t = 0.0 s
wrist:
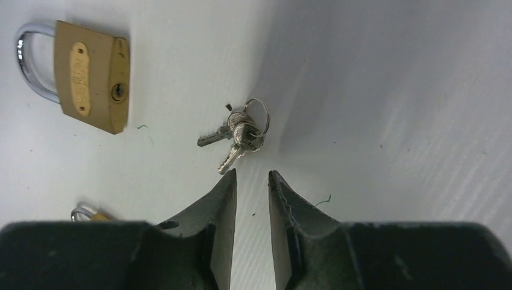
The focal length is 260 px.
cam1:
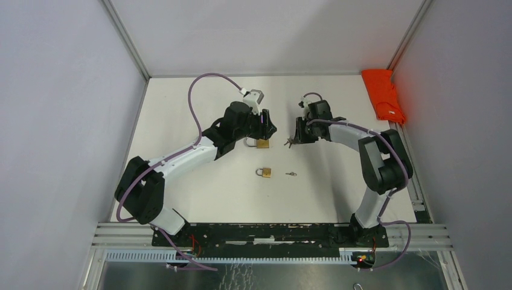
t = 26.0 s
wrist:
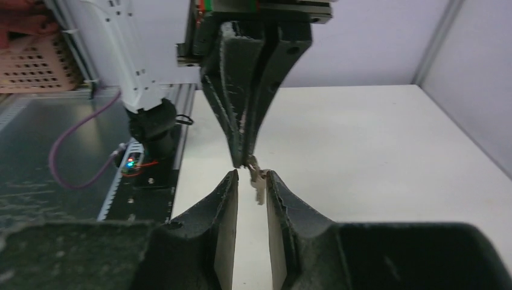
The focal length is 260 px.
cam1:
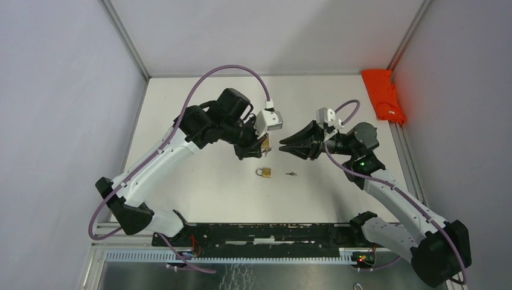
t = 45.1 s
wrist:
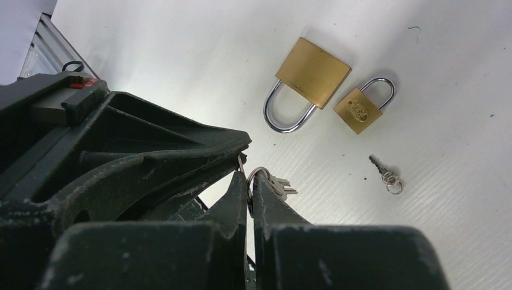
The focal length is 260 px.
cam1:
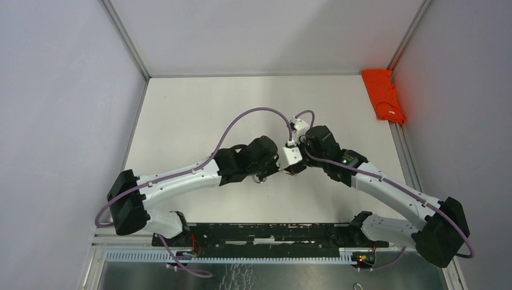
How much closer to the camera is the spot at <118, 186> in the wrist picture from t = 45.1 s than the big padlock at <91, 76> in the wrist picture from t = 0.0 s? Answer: 8.8 centimetres
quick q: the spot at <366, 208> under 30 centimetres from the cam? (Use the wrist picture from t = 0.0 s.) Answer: yep
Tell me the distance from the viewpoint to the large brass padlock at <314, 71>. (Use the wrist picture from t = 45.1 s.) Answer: 27.3 centimetres
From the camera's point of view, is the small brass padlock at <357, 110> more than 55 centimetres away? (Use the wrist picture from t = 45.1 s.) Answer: nope
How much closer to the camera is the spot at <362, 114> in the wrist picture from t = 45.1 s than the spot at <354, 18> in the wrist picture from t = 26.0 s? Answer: 45.9 centimetres
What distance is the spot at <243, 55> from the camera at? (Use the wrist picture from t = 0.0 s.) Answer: 14.9 centimetres
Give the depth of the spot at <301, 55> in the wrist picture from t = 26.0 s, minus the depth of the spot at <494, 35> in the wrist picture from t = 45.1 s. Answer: -6.5 centimetres
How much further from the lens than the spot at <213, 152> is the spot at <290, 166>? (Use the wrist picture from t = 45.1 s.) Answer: 17.1 centimetres
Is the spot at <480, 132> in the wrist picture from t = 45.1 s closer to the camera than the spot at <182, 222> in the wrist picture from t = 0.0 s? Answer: nope
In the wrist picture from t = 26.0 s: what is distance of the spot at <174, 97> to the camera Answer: 76.1 centimetres
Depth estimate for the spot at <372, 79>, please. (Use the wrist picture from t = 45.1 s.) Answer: 25.8 centimetres
